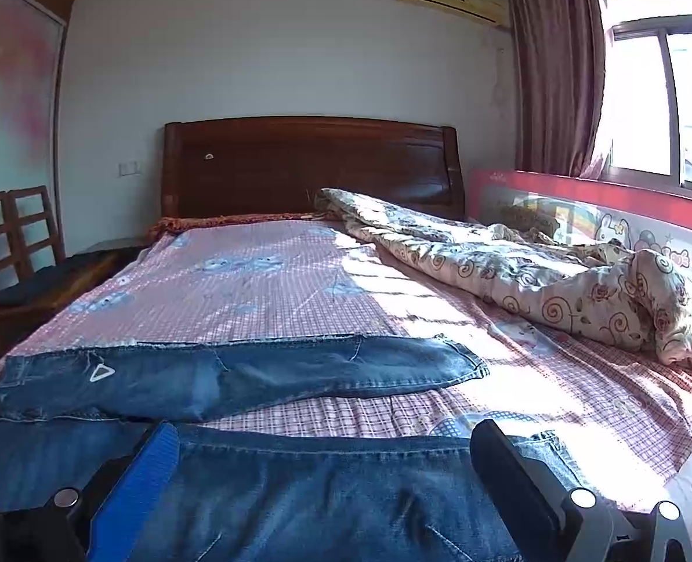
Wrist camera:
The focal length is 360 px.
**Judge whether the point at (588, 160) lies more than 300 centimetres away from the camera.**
No

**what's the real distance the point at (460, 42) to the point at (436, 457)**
264 centimetres

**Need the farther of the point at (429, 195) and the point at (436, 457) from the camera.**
The point at (429, 195)

